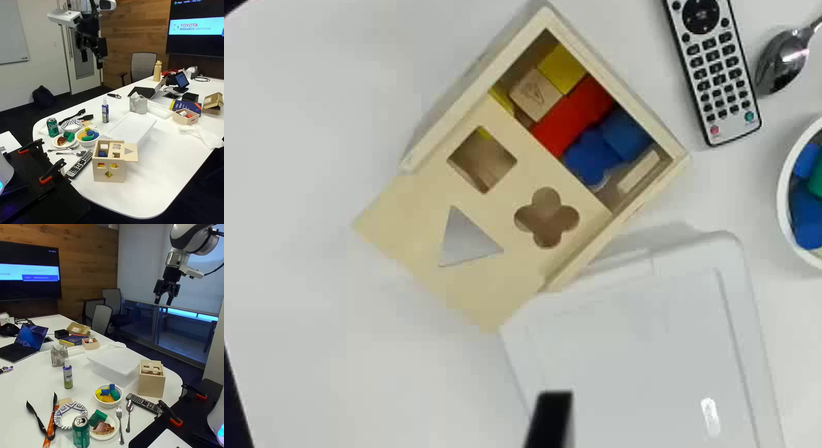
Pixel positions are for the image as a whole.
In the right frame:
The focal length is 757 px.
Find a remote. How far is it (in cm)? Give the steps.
Position in the image: (708, 54)
Edge pixels: (679, 56), (740, 38)
Size in the image = sqrt((740 - 679)^2 + (56 - 38)^2) = 64 px
Physical size: about 5.1 cm
Depth = focal length * physical size / size in the image = 757 * 5.1 / 64 = 60.3 cm
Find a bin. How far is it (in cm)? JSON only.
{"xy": [669, 406], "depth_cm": 65.2}
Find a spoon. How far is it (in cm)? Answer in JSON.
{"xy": [784, 62], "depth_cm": 63.0}
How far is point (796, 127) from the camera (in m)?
0.673
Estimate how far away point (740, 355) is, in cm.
63.9
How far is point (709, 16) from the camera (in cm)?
60.4
